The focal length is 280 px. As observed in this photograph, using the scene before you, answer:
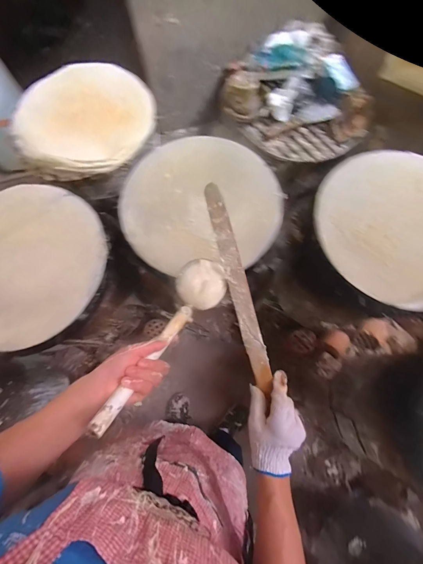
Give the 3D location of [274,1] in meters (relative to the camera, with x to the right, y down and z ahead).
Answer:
(0.252, -1.128, 1.106)

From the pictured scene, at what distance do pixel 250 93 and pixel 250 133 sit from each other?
8.9 centimetres

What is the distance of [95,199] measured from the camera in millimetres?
848

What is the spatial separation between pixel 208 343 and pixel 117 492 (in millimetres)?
1037

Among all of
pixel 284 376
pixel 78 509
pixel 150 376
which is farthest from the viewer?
pixel 284 376

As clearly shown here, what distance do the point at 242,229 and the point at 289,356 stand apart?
0.841 m

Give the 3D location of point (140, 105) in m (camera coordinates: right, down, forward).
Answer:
(-0.207, -0.519, 0.808)

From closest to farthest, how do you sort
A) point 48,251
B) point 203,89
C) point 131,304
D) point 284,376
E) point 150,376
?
point 150,376 < point 284,376 < point 48,251 < point 131,304 < point 203,89

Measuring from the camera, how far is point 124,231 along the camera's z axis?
0.628m

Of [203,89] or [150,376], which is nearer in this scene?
[150,376]

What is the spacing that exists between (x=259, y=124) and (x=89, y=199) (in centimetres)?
54.1

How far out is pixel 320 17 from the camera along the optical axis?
3.762 ft

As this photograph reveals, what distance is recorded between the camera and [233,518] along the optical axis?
507 mm

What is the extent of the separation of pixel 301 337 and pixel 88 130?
100.9cm

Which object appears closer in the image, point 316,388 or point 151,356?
point 151,356

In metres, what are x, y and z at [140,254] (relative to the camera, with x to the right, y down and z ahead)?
(-0.160, -0.062, 0.622)

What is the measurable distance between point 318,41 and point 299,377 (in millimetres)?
1519

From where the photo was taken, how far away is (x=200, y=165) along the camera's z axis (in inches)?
25.38

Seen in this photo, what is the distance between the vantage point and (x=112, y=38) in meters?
1.659

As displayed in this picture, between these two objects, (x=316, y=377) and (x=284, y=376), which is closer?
(x=284, y=376)

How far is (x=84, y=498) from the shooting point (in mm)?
275

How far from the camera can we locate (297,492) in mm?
1162

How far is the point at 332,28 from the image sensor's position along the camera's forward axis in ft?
3.864
